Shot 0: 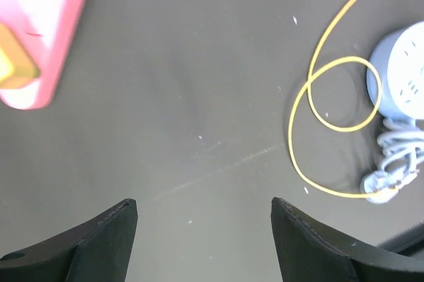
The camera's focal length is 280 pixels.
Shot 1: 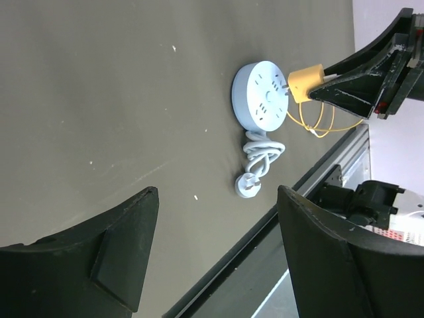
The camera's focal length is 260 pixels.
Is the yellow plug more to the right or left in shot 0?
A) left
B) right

A

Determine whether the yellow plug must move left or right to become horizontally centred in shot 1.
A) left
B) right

A

